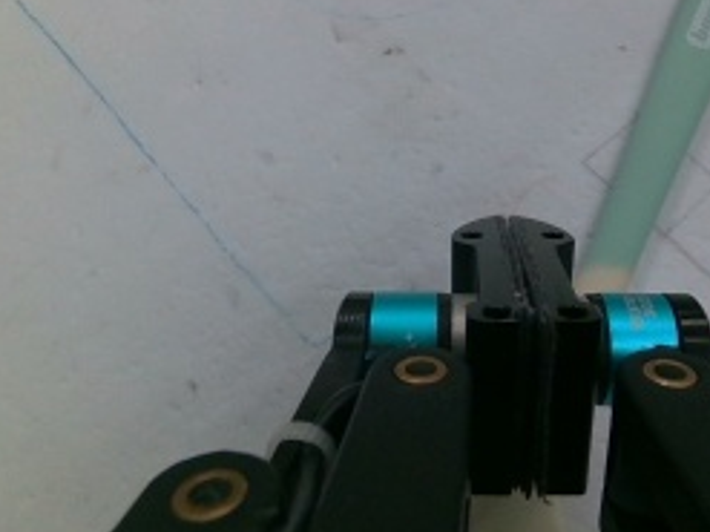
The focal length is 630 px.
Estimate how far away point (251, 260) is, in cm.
12.9
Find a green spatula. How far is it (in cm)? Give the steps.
Location: (676, 113)
Edge pixels: (640, 105), (696, 128)
Apparent size = √((696 - 640)² + (128 - 105)²) = 61 px
True size ≈ 1.4 cm
Depth = focal length · true size / apparent size = 630 · 1.4 / 61 = 14.5 cm
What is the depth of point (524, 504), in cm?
10.4
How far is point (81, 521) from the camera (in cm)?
10.7
